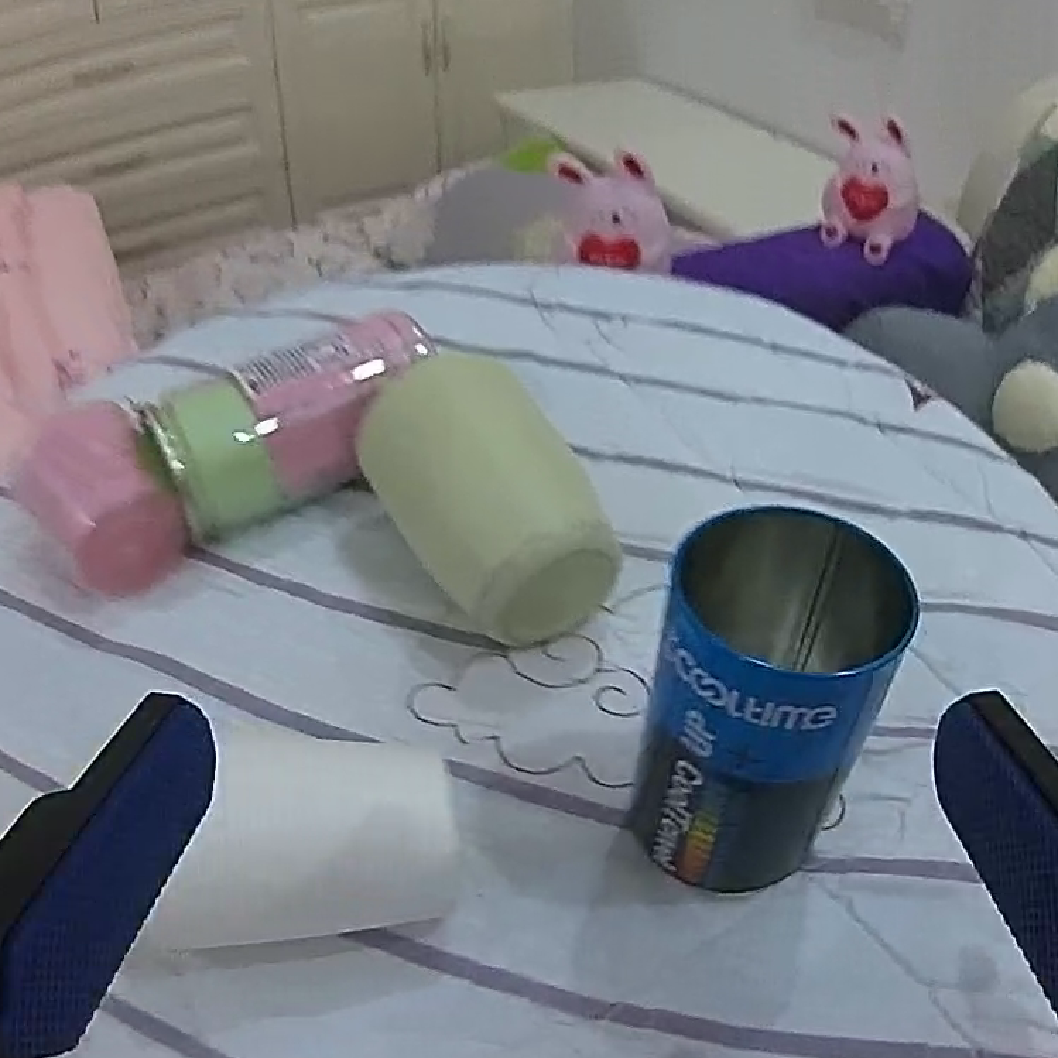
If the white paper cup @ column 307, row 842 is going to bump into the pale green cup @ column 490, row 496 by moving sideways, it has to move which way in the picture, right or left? right
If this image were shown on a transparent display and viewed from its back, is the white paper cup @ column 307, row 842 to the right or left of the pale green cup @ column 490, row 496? right
